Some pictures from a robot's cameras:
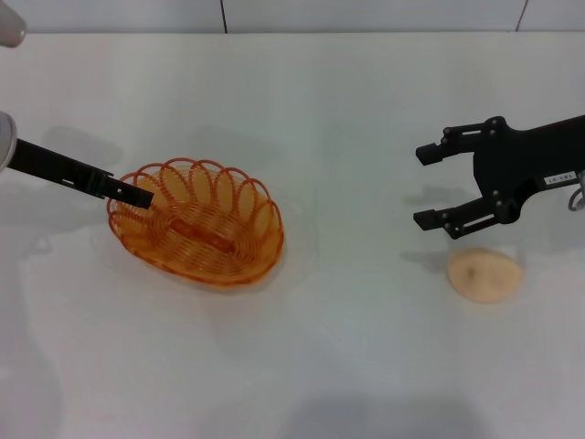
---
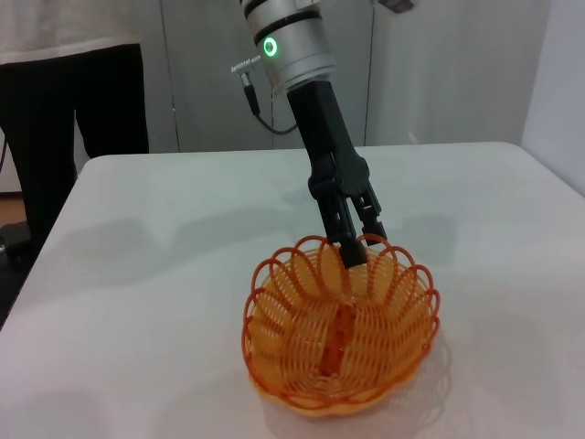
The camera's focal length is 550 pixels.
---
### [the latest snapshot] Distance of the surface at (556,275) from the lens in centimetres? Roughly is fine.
53

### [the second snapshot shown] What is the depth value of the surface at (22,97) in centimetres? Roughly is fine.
105

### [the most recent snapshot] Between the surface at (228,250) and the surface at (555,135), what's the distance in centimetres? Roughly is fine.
48

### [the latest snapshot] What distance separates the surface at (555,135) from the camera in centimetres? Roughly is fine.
74

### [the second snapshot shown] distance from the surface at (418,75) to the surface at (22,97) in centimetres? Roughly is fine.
83

